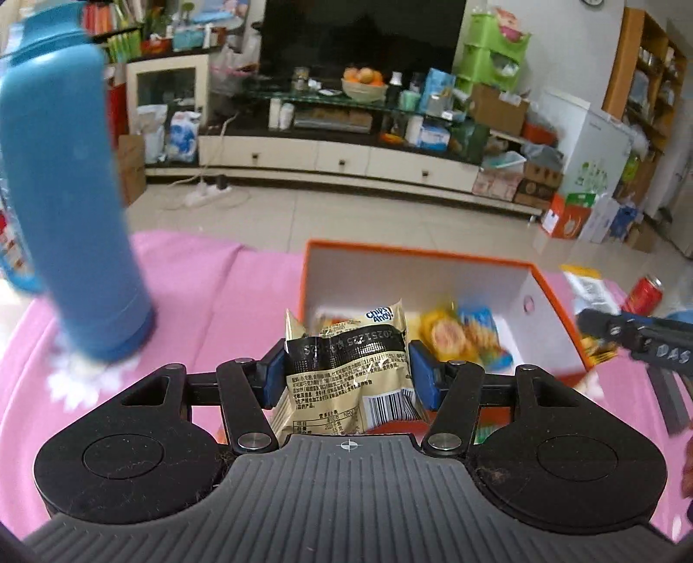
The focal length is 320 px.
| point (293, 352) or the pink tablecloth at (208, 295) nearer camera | point (293, 352) |
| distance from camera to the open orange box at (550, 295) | 13.1 inches |
